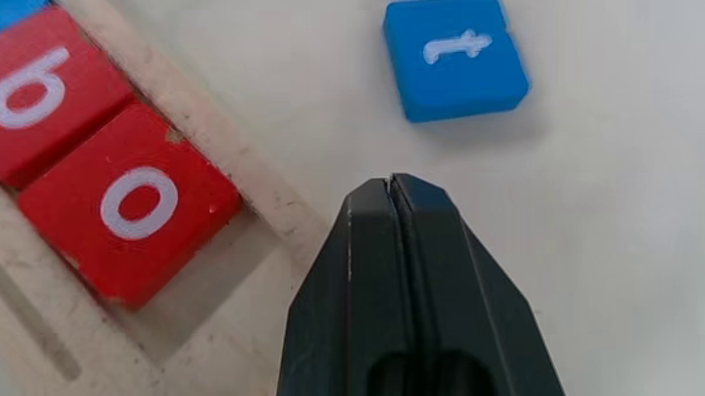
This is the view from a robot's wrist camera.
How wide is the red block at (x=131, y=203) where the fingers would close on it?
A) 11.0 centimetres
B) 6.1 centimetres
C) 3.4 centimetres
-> C
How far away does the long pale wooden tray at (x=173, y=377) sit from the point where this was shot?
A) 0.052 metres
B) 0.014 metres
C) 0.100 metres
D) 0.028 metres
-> C
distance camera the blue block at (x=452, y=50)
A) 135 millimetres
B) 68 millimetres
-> A
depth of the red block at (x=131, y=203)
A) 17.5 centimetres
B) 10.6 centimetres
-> B
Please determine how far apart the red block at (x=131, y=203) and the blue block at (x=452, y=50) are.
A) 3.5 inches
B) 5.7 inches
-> A
